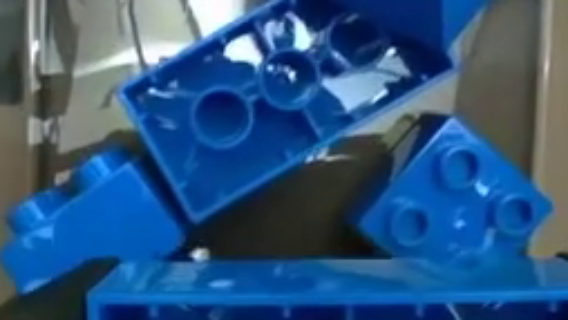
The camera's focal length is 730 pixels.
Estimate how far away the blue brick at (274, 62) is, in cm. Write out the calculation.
True size: about 3.1 cm
Edge pixels: (246, 13), (323, 147)
Size in the image = sqrt((323 - 246)^2 + (147 - 13)^2) = 155 px
Distance from the camera = focal length * true size / size in the image = 730 * 3.1 / 155 = 14.6 cm
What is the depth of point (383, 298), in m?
0.084
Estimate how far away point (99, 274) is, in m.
0.097
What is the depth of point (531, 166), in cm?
17.8
